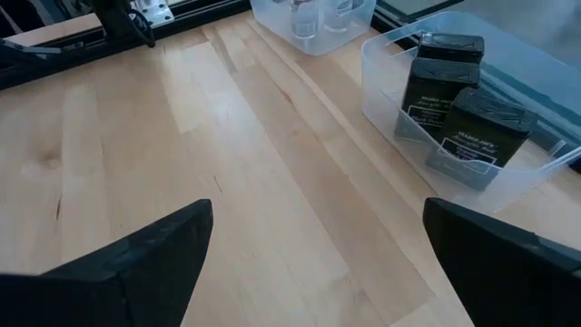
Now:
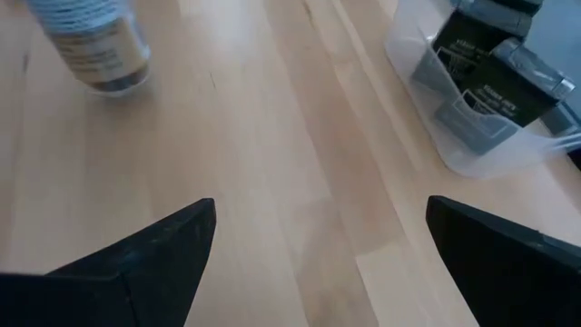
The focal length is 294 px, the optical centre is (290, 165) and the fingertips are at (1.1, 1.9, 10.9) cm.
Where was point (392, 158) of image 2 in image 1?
[399, 216]
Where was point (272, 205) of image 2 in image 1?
[295, 292]
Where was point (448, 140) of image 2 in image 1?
[447, 184]
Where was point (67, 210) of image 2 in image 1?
out of view
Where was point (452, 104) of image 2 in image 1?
[437, 152]
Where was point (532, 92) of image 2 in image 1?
[501, 130]
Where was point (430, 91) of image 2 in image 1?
[416, 141]
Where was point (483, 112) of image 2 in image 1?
[466, 154]
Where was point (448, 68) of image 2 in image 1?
[423, 121]
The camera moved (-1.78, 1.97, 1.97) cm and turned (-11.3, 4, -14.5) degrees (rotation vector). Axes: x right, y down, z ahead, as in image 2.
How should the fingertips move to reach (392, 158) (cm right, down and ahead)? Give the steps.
In image 1: (399, 216)
Lens distortion: small
Corrected for the turn = (399, 216) rotated by (11.3, -4, 14.5) degrees = (366, 180)
Shift in x = 366 - 392 = -26 px
Pixels from centre = 366 - 290 = 76 px
Depth = (focal length * move right - pixels from centre * move ahead) / shift = (294 * (-1.78) - 76 * 1.97) / (-26) = (-523.32 - 149.72) / (-26) = -673.04 / (-26) = 25.9 cm
Right of the camera = (x - centre x) * depth / focal length = (392 - 290) * 25.9 / 294 = 9.0 cm
Down from the camera = (y - centre y) * depth / focal length = (158 - 165) * 25.9 / 294 = -0.6 cm
Offset = (right, down, depth) - fingertips = (9.0, -0.6, 25.9) - (1.1, 1.9, 10.9) = (7.9, -2.5, 15.0) cm
Between the fingers? no
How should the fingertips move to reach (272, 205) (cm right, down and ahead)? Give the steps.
In image 1: (295, 292)
Lens distortion: small
Corrected for the turn = (295, 292) rotated by (11.3, -4, 14.5) degrees = (252, 224)
Shift in x = 252 - 272 = -20 px
Pixels from centre = 252 - 290 = -38 px
Depth = (focal length * move right - pixels from centre * move ahead) / shift = (294 * (-1.78) - (-38) * 1.97) / (-20) = (-523.32 - (-74.86)) / (-20) = -448.46 / (-20) = 22.4 cm
Right of the camera = (x - centre x) * depth / focal length = (272 - 290) * 22.4 / 294 = -1.4 cm
Down from the camera = (y - centre y) * depth / focal length = (205 - 165) * 22.4 / 294 = 3.0 cm
Offset = (right, down, depth) - fingertips = (-1.4, 3.0, 22.4) - (1.1, 1.9, 10.9) = (-2.5, 1.1, 11.5) cm
Between the fingers? no
